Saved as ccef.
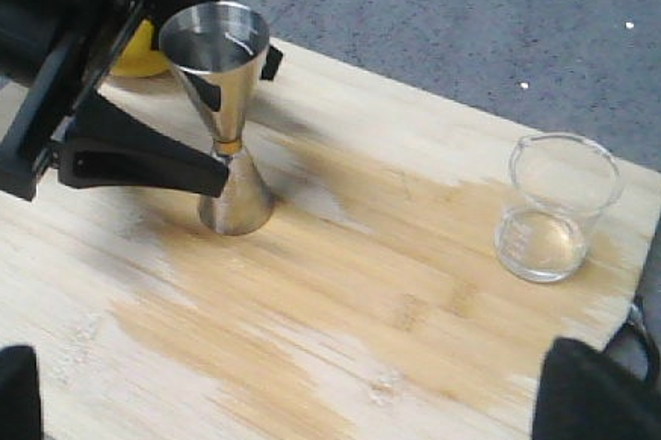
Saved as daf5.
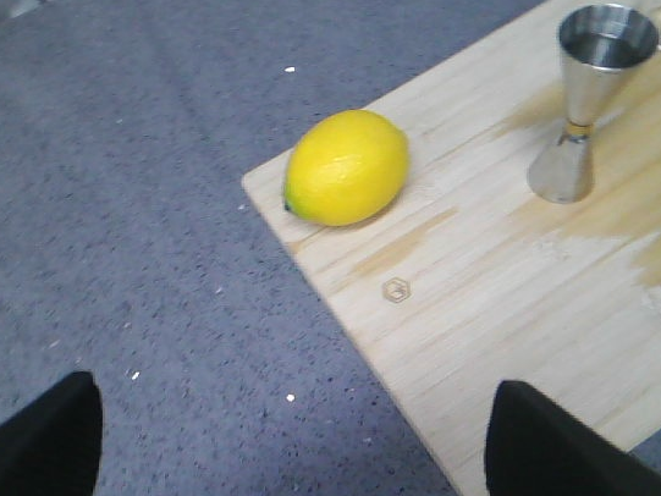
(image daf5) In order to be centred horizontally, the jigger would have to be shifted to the left.
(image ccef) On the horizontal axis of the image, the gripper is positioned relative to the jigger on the right.
